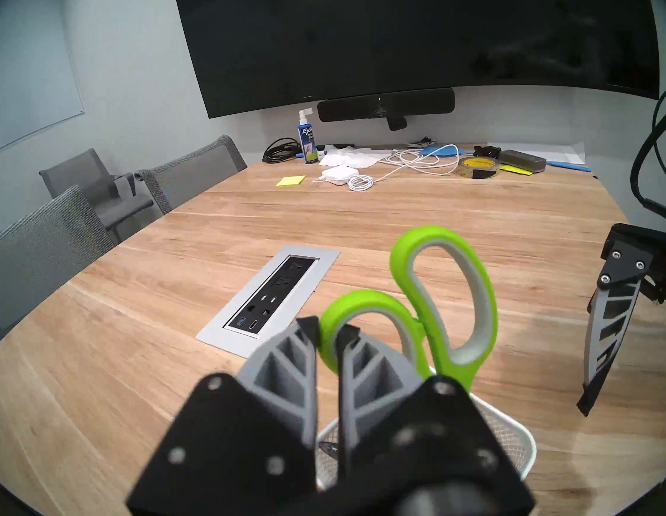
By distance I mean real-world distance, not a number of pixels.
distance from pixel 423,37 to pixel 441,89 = 6 inches
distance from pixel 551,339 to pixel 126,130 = 89 inches
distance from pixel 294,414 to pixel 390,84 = 40 inches
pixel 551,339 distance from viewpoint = 12 inches
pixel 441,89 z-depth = 32 inches
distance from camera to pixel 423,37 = 30 inches
